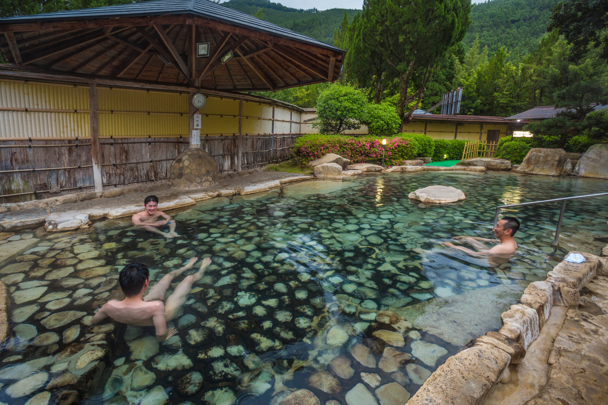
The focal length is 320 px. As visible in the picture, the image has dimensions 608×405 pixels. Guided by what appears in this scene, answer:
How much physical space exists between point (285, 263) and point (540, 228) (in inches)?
214

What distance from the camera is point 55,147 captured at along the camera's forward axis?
662 cm

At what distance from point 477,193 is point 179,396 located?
32.8ft

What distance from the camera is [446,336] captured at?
10.0ft

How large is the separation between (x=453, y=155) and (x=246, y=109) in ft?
52.8

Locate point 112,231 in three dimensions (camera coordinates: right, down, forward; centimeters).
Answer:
(-325, 49, 549)

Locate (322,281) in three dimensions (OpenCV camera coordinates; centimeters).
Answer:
(24, 100, 410)

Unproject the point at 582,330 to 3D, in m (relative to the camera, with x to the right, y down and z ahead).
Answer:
(2.62, 1.20, 3.06)

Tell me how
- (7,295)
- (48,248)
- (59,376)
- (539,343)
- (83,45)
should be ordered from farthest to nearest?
(83,45) → (48,248) → (7,295) → (539,343) → (59,376)

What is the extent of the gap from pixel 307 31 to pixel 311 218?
54.5m

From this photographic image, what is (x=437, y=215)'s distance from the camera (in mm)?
7333

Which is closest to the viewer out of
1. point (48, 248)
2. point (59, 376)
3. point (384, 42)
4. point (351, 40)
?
point (59, 376)

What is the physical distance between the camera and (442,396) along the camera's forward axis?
2.12 meters

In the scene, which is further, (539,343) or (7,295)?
(7,295)

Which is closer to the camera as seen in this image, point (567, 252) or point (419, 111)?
point (567, 252)

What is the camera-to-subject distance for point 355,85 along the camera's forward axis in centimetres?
1936

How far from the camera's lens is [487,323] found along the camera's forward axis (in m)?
3.26

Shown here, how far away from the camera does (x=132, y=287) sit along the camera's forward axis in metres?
2.85

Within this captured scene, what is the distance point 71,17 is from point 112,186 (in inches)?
143

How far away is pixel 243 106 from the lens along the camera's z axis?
11086 mm

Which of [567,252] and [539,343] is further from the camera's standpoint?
[567,252]

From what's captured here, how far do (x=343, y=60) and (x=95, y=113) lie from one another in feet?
18.4

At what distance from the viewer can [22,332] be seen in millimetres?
2924
